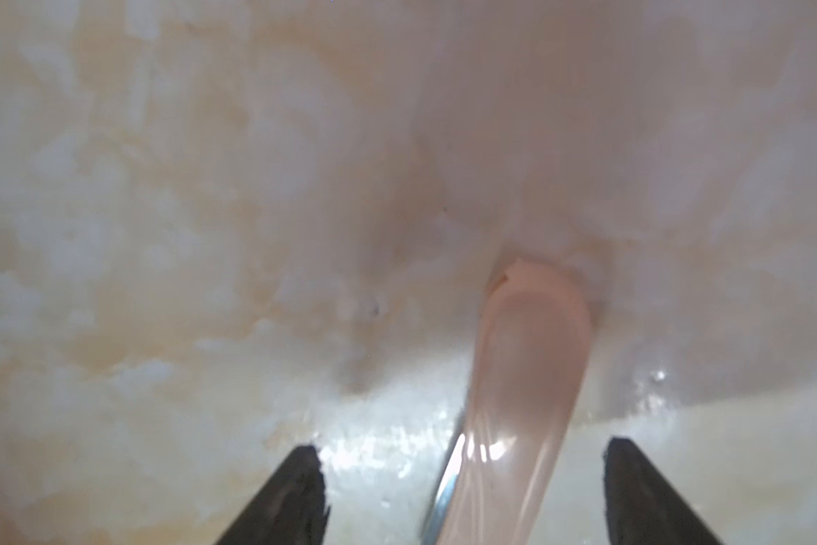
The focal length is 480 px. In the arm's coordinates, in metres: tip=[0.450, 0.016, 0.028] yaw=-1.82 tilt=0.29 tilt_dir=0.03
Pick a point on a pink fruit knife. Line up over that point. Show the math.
Pink fruit knife: pixel (525, 368)
Where the gripper would land: (461, 441)
Offset right in the image ≈ 0.014 m
Offset up in the image ≈ 0.018 m
Image right, in the arm's axes = (cos(yaw), sin(yaw)) = (cos(-1.82), sin(-1.82)) = (-0.247, -0.969)
Image up, in the arm's axes = (-sin(yaw), cos(yaw)) = (0.969, -0.247)
Move = offset right × image right + offset up × image up = 0.014 × (-0.247, -0.969) + 0.018 × (0.969, -0.247) = (0.014, -0.018) m
New position = tip + move = (0.450, 0.016) + (0.014, -0.018) = (0.464, -0.002) m
Distance to move = √(0.014² + (-0.018)²) = 0.023 m
Lined up before moving (within 0.02 m)? 0.023 ≥ 0.02, so no
